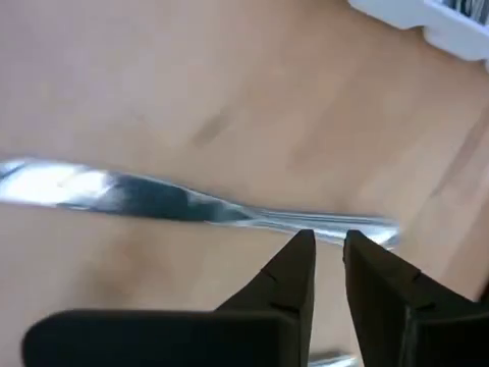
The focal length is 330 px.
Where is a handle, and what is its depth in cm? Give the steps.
Pixel: (329, 224)
Opposite edges: (322, 238), (324, 213)
Span in pixels = sqrt((324 - 322)^2 + (238 - 213)^2) = 25 px
Actual span: about 1.5 cm
Distance from the camera = focal length * actual span / span in pixels = 330 * 1.5 / 25 = 19.8 cm
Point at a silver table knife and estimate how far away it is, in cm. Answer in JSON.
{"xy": [33, 181], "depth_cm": 13.6}
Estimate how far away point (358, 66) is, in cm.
19.6
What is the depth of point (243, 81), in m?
0.169
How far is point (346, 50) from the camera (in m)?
0.192
